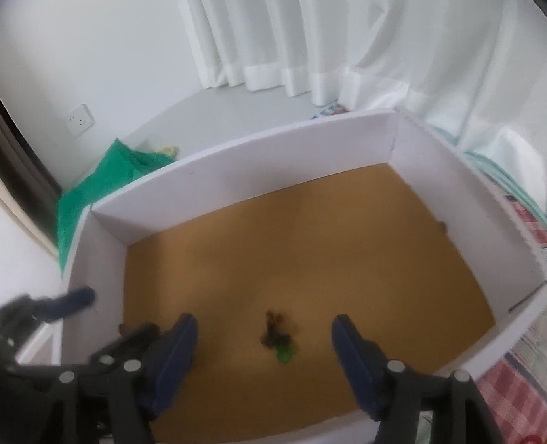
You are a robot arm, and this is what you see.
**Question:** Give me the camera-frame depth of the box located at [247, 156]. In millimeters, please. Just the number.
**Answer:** 292

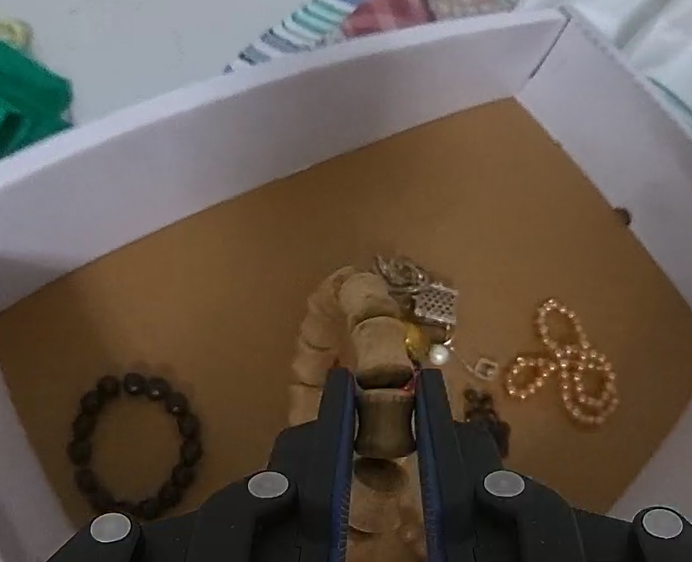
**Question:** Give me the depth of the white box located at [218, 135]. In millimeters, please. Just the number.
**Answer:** 247

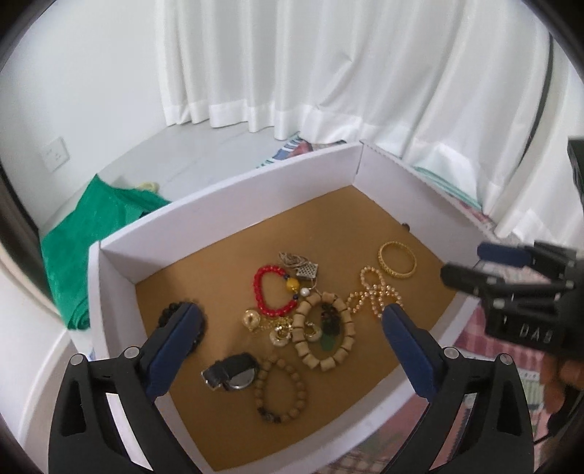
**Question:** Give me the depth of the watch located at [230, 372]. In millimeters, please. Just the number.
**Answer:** 167

